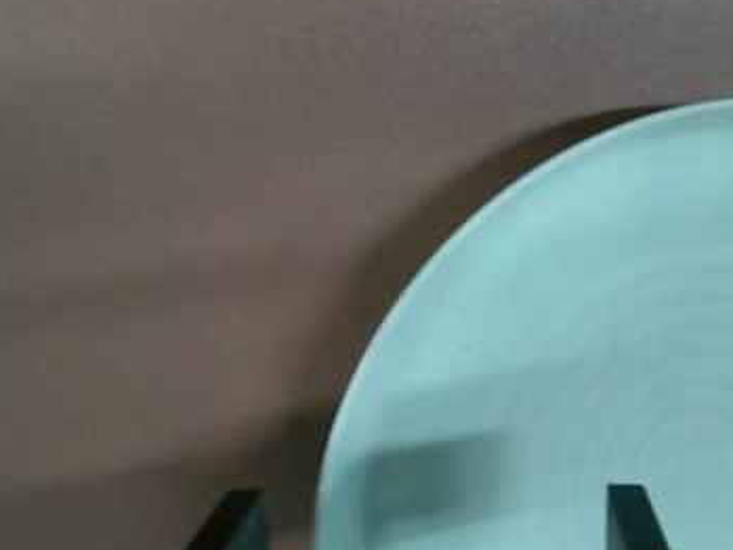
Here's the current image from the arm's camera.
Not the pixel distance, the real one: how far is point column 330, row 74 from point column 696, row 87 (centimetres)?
8
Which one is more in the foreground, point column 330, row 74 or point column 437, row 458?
point column 330, row 74
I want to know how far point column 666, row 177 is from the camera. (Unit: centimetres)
17
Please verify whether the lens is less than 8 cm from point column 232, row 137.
no
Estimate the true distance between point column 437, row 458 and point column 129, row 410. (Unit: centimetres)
6
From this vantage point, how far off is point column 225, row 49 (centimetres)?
15
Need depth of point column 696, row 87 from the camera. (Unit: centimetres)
17
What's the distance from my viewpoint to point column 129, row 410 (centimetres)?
17
